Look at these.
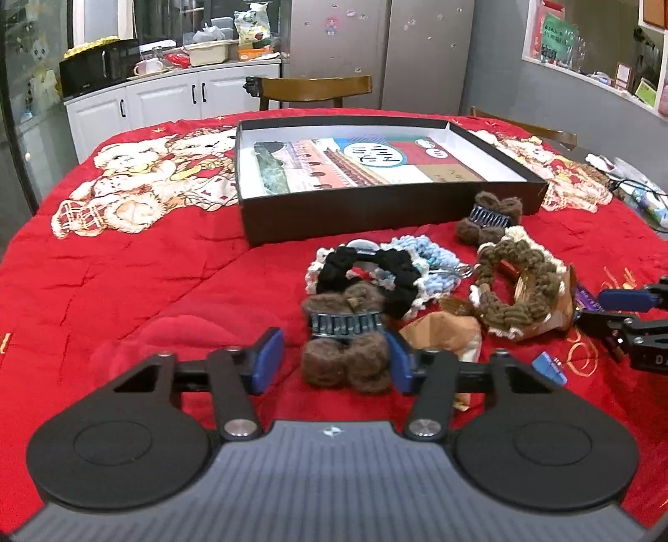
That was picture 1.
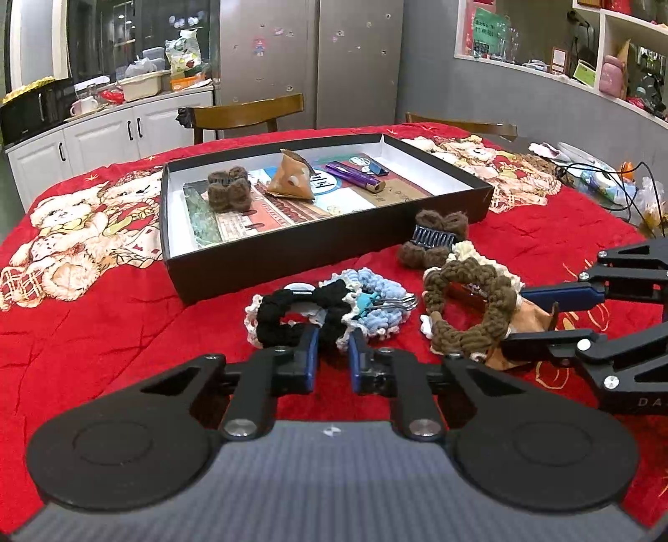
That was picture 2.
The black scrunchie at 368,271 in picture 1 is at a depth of 0.19 m.
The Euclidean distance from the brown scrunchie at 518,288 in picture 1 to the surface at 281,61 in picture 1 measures 1.67 m.
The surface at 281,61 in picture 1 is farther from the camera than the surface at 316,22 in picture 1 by 0.34 m.
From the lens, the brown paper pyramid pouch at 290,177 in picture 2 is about 0.31 m away.
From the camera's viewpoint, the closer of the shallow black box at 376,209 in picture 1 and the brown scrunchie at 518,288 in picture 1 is the brown scrunchie.
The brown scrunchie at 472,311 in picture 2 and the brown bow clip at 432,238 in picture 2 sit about 0.07 m from each other.
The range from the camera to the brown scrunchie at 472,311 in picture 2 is 0.21 m.
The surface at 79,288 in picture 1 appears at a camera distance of 0.18 m.
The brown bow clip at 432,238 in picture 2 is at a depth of 0.24 m.
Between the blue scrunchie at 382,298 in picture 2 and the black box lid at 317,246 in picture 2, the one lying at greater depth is the black box lid.
